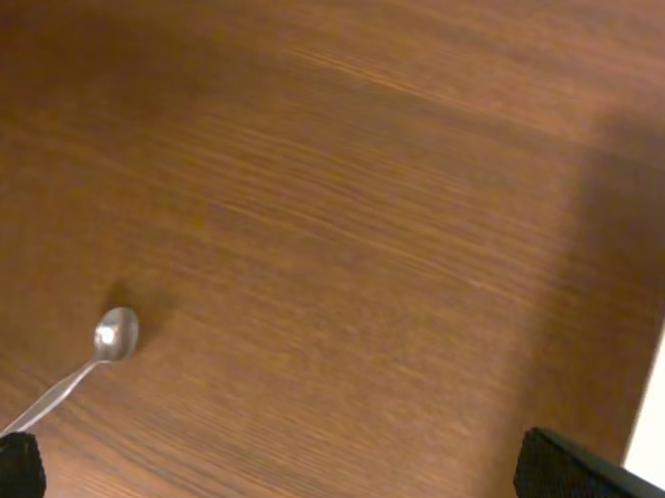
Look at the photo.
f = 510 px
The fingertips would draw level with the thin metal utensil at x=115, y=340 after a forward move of 0.169 metres.
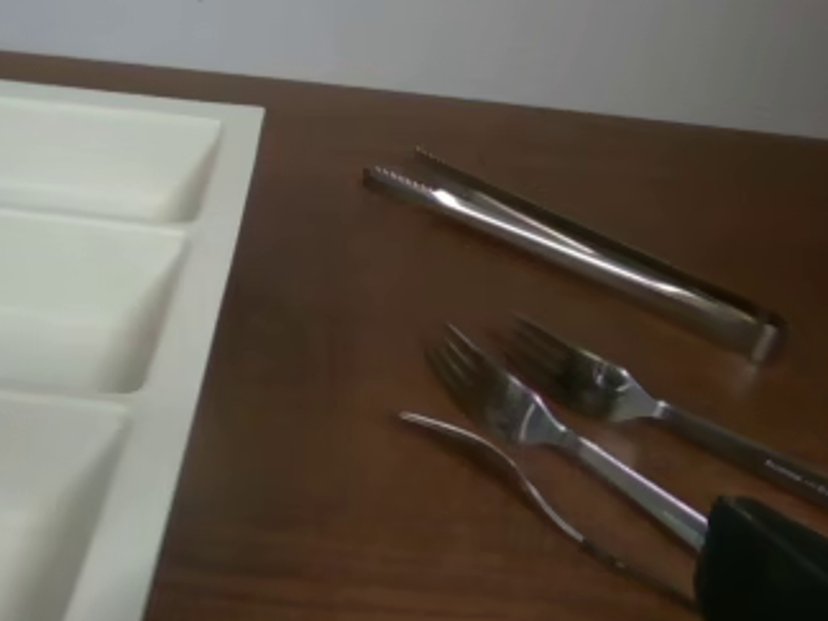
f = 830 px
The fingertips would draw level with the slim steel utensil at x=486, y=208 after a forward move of 0.358 metres.
